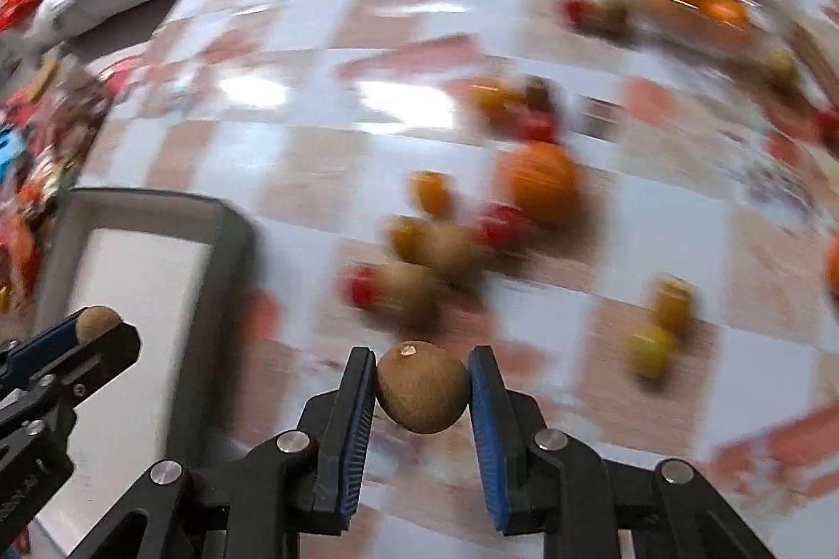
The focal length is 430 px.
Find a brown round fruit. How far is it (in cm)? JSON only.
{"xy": [420, 382], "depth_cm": 10.6}
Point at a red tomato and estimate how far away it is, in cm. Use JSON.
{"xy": [358, 279], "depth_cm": 19.6}
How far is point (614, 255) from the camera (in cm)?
18.3
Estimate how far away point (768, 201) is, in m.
0.166
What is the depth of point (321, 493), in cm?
6.3
